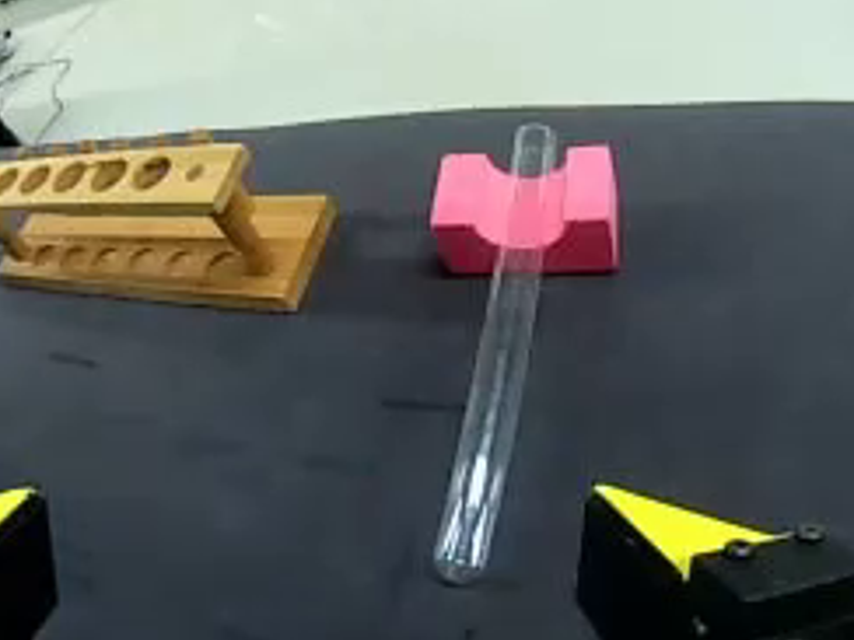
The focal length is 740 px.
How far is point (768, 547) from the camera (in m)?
0.072
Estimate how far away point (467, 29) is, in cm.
185.5
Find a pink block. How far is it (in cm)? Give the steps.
Location: (579, 232)
Opposite edges: (431, 213), (617, 209)
Size in pixels = √((617 − 431)² + (213 − 209)²) = 186 px
Actual size ≈ 8.1 cm
Depth = focal length × actual size / size in pixels = 740 × 8.1 / 186 = 32.2 cm
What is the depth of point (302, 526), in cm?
28.9
